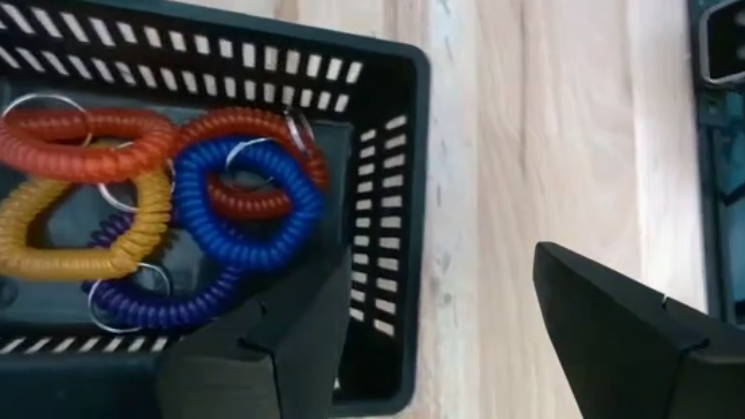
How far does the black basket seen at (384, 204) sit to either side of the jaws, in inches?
0.6 left
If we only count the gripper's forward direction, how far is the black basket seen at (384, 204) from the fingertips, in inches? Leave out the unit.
1.7
